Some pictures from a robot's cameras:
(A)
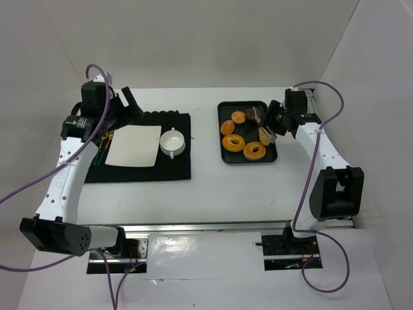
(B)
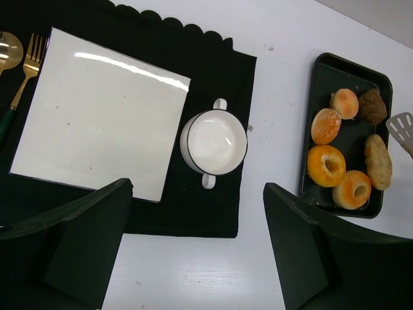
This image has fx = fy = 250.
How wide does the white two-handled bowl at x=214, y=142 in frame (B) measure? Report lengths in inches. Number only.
4.4
